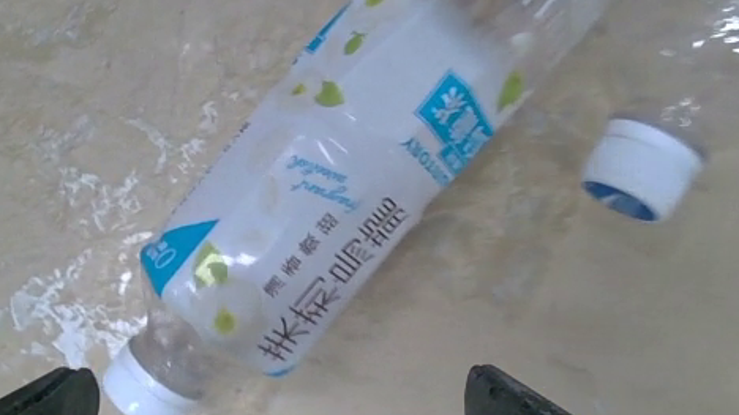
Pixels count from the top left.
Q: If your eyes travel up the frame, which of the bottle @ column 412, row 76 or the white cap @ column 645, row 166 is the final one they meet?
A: the bottle
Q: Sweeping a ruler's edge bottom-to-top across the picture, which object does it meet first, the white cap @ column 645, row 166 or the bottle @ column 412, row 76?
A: the white cap
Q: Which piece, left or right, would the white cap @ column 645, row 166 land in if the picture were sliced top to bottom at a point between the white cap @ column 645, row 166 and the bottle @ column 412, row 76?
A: right
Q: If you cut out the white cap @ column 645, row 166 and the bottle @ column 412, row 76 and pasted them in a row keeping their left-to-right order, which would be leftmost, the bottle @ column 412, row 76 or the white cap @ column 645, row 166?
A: the bottle
